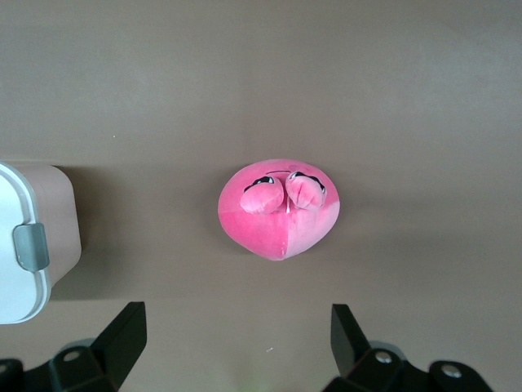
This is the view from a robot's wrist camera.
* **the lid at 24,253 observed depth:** 41 centimeters
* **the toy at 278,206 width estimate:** 17 centimeters
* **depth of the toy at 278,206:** 40 centimeters
